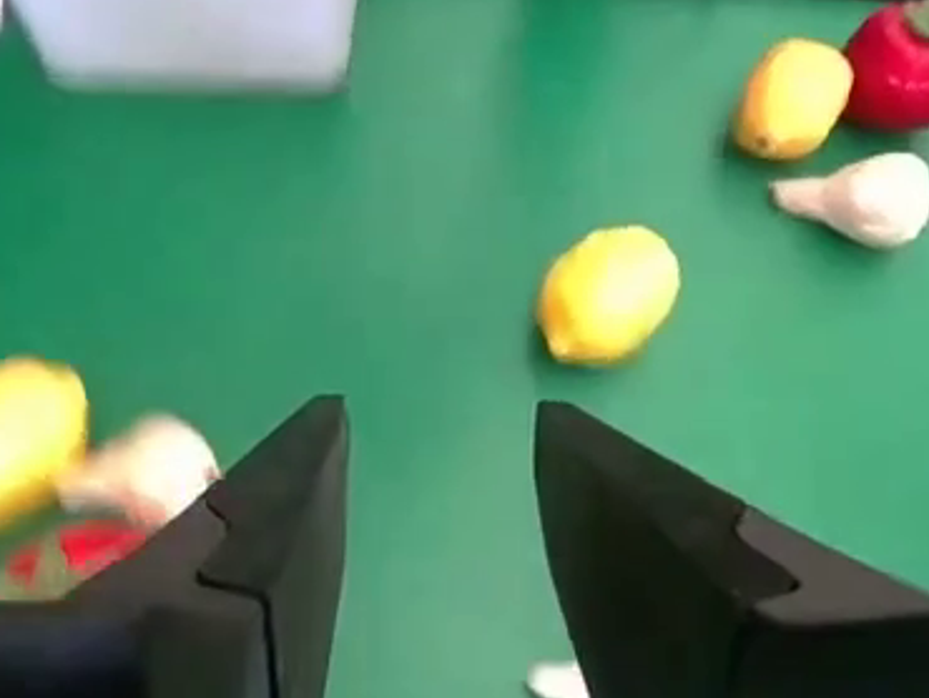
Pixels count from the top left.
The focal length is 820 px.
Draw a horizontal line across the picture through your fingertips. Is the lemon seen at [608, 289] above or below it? above
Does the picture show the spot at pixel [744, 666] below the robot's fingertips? yes
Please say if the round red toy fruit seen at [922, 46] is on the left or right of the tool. right
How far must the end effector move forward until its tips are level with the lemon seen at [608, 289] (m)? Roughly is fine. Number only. 0.22
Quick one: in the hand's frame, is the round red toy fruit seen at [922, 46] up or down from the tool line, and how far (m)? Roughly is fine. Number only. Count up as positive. 0.03
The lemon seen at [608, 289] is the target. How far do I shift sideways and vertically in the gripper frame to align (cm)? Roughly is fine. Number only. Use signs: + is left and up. -9, -6
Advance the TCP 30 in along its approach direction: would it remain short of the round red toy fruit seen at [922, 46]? no
